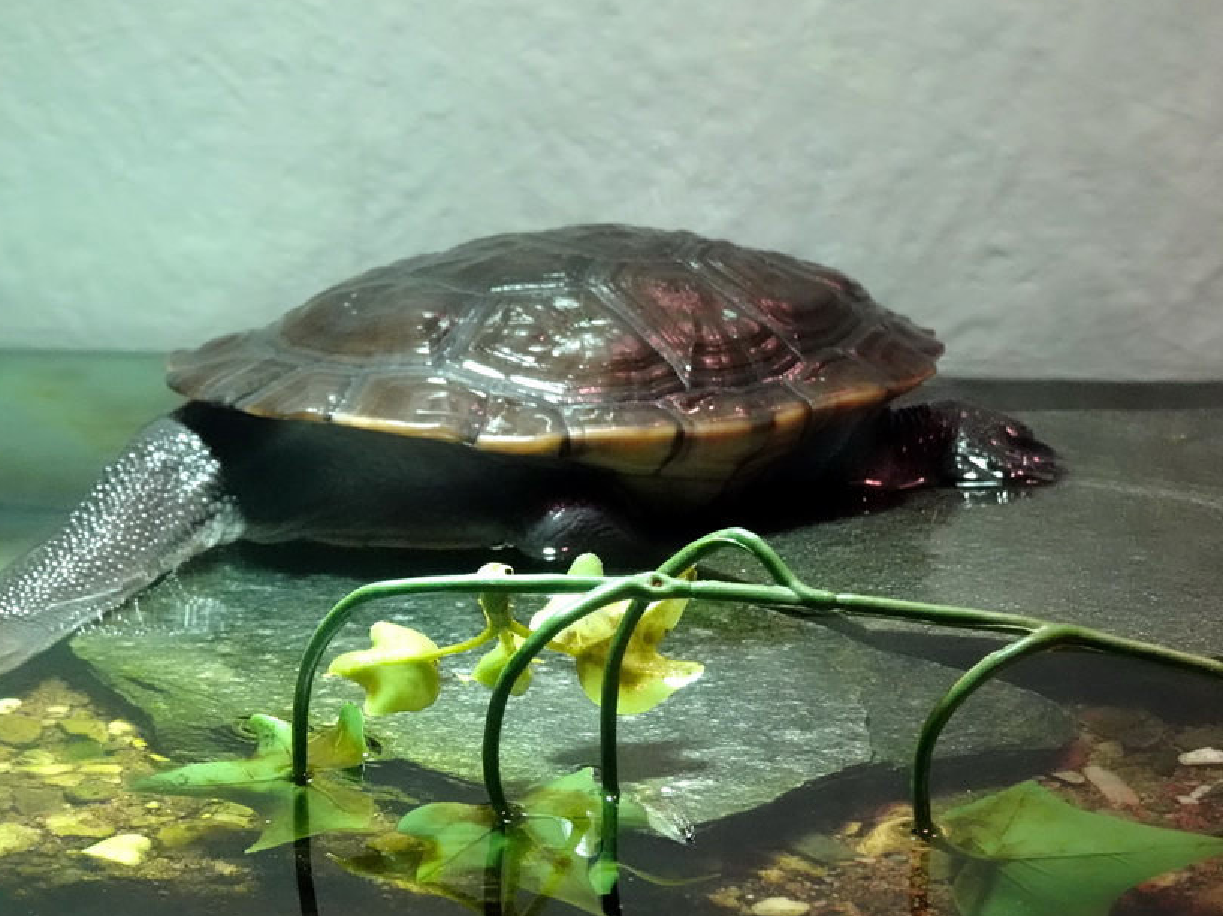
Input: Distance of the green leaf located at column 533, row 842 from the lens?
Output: 0.418 meters
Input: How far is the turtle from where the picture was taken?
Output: 0.565 meters
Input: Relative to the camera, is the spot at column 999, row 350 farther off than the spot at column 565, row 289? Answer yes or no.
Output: yes
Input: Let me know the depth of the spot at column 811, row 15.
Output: 0.749 meters
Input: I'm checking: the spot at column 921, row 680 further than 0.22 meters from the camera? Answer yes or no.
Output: yes
